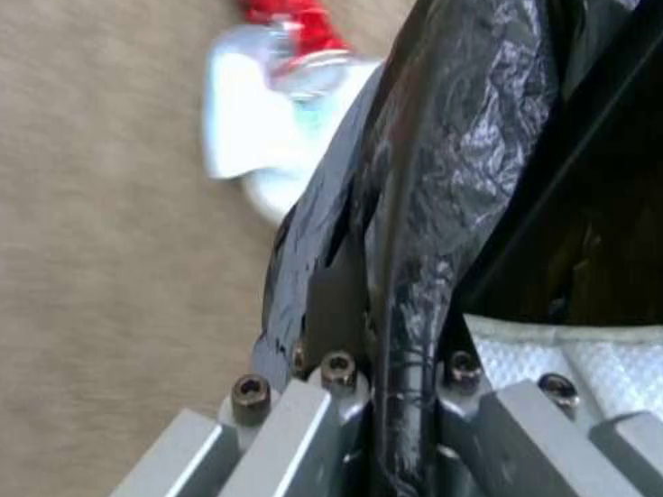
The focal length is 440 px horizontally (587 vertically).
farther from camera (the point at (41, 20) vs the point at (312, 13)) - the point at (312, 13)
farther from camera (the point at (81, 393) vs the point at (225, 322)) - the point at (225, 322)
camera-to-point at (127, 47) distance - 12 inches
distance from camera to the point at (261, 161) - 13 inches
